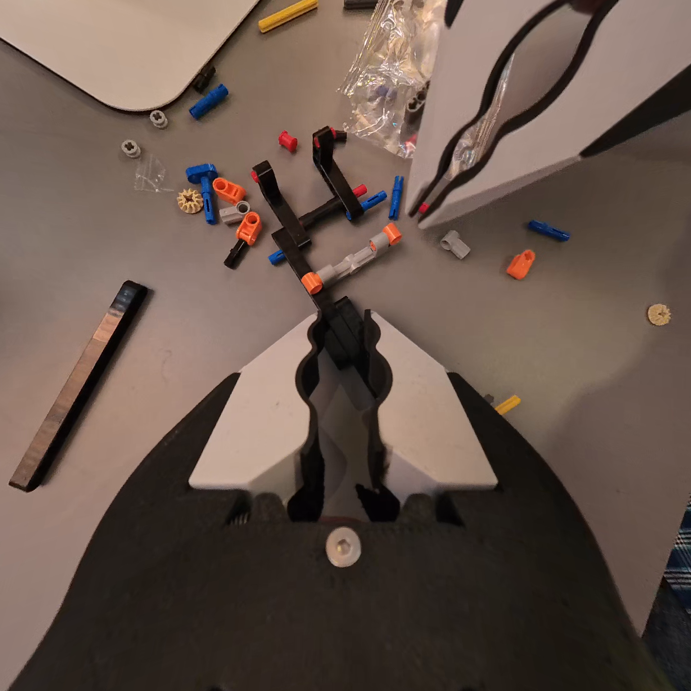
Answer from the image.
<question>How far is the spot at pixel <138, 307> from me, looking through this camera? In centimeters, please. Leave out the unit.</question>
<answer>14.5</answer>
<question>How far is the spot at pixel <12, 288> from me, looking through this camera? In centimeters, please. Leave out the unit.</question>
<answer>14.0</answer>
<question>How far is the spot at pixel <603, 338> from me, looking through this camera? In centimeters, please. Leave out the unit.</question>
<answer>16.9</answer>
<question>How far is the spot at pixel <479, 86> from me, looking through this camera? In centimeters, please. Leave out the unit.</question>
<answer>9.6</answer>
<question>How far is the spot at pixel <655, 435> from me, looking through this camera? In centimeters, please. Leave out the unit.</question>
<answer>16.6</answer>
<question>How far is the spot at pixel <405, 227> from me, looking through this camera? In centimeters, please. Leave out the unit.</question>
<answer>16.5</answer>
